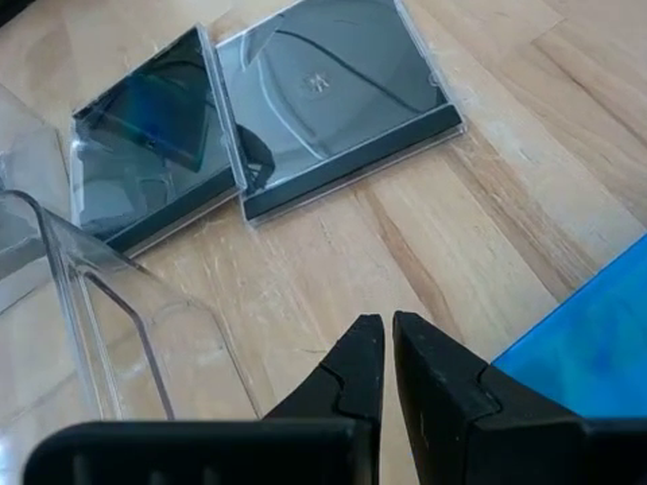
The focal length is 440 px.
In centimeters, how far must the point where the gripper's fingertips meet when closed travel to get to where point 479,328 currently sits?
9.3

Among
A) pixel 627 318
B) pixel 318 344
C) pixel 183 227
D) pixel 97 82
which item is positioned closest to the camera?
pixel 627 318

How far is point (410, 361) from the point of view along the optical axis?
8.8cm

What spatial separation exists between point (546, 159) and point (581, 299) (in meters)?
0.067

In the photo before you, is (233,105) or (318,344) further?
(233,105)

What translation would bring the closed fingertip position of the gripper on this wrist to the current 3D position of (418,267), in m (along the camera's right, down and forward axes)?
(0.030, -0.009, 0.094)

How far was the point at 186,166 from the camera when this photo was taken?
0.279 meters

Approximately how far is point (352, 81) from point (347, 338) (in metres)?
0.202

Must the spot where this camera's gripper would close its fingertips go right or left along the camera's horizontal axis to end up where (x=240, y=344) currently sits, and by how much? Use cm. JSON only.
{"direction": "left", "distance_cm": 5.7}

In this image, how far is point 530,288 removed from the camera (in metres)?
0.181

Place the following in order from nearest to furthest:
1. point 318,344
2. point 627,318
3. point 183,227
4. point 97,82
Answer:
point 627,318
point 318,344
point 183,227
point 97,82

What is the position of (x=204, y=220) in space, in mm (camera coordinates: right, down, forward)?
(-70, -13, 263)

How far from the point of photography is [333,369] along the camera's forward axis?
74 millimetres

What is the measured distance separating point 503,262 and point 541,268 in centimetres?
1.6

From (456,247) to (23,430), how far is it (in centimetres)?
26.2

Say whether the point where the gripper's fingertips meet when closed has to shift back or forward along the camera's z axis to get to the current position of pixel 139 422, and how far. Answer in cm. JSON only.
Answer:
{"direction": "back", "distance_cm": 7.2}

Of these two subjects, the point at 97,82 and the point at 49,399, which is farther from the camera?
the point at 97,82

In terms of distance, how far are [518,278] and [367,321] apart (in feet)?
0.372

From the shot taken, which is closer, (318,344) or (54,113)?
(318,344)

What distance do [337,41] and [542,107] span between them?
0.430 ft

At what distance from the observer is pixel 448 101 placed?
22.3 cm

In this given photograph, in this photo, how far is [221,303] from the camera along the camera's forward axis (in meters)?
0.237

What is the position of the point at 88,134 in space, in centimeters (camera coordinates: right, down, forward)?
(-17.5, -8.1, 33.2)

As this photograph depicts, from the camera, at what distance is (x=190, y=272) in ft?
0.827

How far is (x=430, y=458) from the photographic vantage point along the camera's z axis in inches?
3.01

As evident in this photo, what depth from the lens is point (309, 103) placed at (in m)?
0.261

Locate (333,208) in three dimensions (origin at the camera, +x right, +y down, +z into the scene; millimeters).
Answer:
(6, -18, 232)
